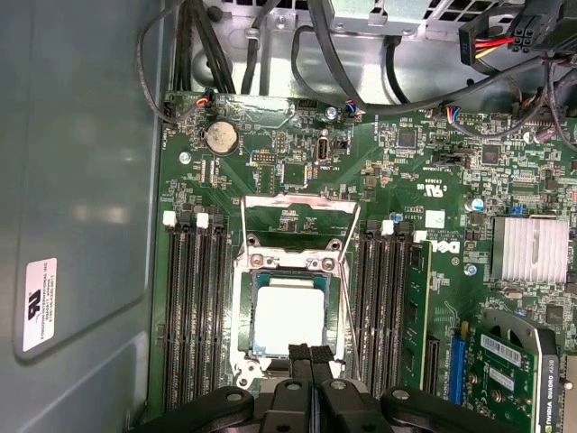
The distance from the camera to the cpu cover at (297, 201) is 0.233 m.
Of the surface at (459, 381) and the surface at (558, 17), the one sitting further away is the surface at (459, 381).
The estimated depth of the surface at (360, 136) from the camera is 0.238 m.
The range from the camera to the surface at (90, 322) is 0.161 m.
The surface at (279, 201) sits 0.233 m from the camera.
